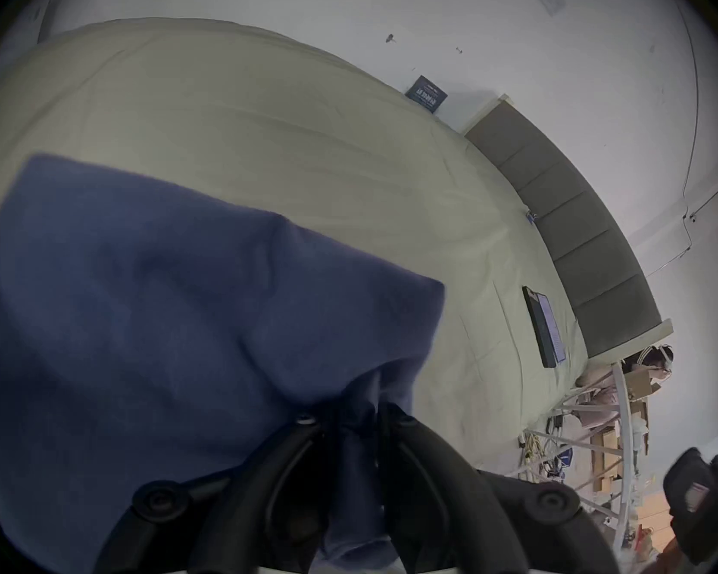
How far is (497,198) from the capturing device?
558 millimetres

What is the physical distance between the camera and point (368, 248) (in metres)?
0.187

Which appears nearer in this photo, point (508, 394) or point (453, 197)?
point (508, 394)

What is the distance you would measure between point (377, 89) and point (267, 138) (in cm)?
54.8

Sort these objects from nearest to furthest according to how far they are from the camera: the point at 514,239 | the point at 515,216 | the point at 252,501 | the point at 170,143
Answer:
the point at 252,501 → the point at 170,143 → the point at 514,239 → the point at 515,216

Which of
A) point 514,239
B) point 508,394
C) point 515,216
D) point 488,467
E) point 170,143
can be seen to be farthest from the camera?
point 515,216

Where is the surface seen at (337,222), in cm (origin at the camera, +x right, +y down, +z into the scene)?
(-1.6, -4.9, 18.2)

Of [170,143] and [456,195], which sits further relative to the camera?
[456,195]

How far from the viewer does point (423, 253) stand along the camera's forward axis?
23.1 cm

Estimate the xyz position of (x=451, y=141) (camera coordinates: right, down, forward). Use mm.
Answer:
(282, -454, 637)

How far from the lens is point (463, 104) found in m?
0.918

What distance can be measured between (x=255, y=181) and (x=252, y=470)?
6.62 inches

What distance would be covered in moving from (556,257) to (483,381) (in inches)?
27.07

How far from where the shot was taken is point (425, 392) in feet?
0.521

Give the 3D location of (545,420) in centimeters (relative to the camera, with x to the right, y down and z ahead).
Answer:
(29.1, 20.4, 26.9)

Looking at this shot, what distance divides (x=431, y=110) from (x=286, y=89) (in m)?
1.017

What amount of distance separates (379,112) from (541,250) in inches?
23.74

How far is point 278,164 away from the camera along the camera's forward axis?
6.87 inches

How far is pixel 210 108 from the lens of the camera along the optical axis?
161 millimetres

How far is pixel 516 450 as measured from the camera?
0.658 feet

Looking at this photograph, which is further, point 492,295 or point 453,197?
point 453,197

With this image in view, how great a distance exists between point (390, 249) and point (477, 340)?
0.127m

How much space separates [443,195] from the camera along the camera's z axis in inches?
13.44
